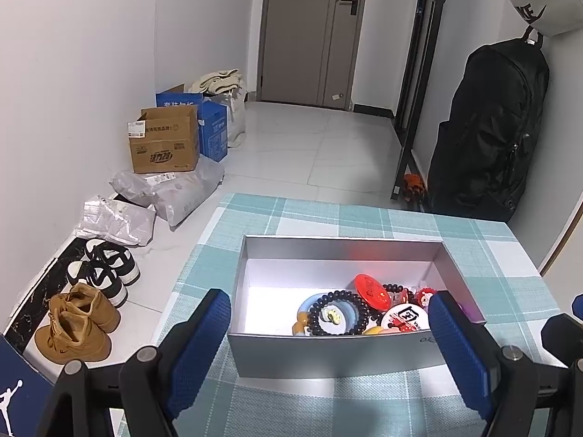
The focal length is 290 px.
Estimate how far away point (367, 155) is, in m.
1.66
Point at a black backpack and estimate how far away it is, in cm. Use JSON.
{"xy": [485, 147], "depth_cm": 48.7}
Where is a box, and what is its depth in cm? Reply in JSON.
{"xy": [163, 138], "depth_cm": 91.2}
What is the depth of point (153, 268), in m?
0.77
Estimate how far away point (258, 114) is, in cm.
209.8
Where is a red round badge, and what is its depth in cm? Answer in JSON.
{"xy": [371, 288], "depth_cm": 24.8}
